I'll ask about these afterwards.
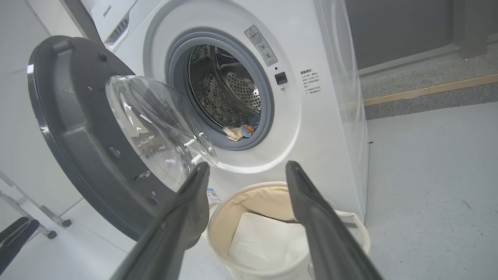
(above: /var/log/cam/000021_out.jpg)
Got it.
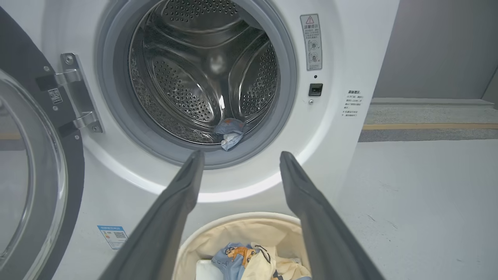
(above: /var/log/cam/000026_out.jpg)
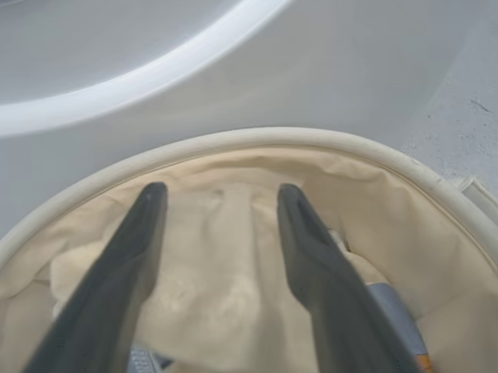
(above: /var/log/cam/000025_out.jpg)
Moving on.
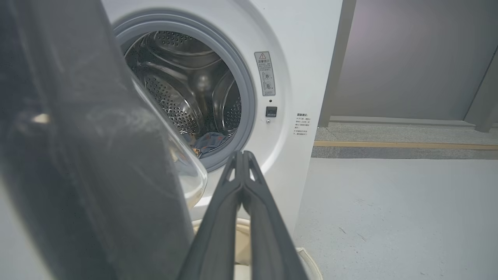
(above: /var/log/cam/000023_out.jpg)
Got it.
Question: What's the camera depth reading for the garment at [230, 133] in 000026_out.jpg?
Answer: 45cm

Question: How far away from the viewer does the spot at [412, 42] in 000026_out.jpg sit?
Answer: 114cm

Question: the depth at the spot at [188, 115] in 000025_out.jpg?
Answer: 25cm

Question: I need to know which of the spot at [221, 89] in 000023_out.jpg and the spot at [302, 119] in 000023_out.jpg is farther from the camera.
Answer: The spot at [221, 89] in 000023_out.jpg

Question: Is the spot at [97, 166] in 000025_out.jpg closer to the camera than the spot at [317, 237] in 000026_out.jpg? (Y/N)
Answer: N

